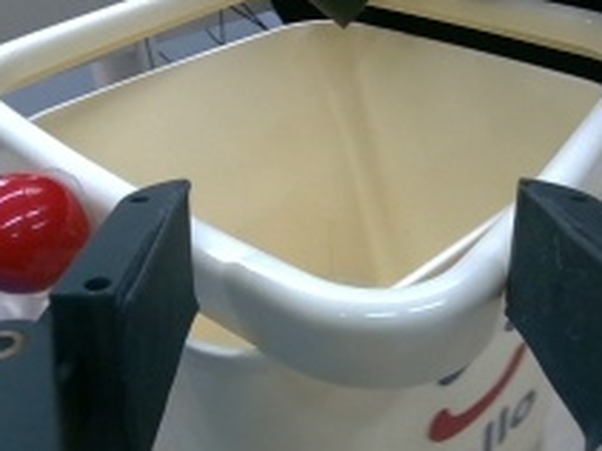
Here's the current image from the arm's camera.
> What's the camera depth reading for the point at x=363, y=409? I need it in cm.
approx. 13.5 cm
> How far is the point at x=278, y=335 located from the point at x=580, y=389? I need it in cm.
approx. 4.5 cm
> Distance, the point at x=600, y=326 to the point at x=592, y=38? I need it in cm.
approx. 15.9 cm
> How far is the point at x=212, y=118 from where the picture was taken? I need it in cm.
approx. 25.3 cm
> Quick check: how far is the point at x=212, y=381 from the point at x=212, y=118? I need it in cm.
approx. 15.5 cm
> Range to the point at x=600, y=326? I need it in cm.
approx. 7.6 cm
> Which is the more distant of the point at x=592, y=38 and the point at x=212, y=381?
the point at x=592, y=38
> closer one? the point at x=580, y=389 / the point at x=278, y=335
the point at x=580, y=389
